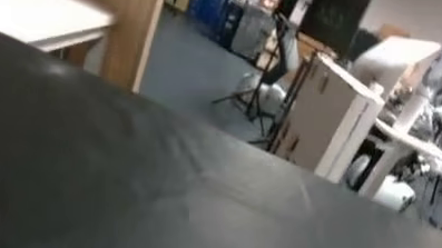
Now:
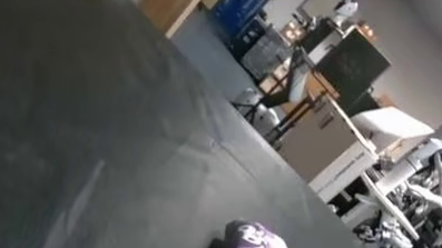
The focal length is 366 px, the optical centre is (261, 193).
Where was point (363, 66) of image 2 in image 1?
[345, 10]
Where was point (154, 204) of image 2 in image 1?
out of view
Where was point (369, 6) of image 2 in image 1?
out of view
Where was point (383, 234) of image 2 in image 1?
[422, 168]
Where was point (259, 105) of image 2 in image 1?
[261, 85]
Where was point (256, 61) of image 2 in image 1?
[245, 43]
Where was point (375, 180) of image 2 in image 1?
[392, 122]
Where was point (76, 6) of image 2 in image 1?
[25, 109]
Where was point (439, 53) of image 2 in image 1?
out of view
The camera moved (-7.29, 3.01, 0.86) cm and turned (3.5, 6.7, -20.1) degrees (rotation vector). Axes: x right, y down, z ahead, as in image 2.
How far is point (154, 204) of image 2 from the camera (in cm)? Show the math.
In image 1: out of view, so can't triangulate
Estimated depth ≈ 25.2 cm
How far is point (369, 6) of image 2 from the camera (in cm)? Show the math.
In image 1: out of view, so can't triangulate
Estimated depth ≈ 629.5 cm
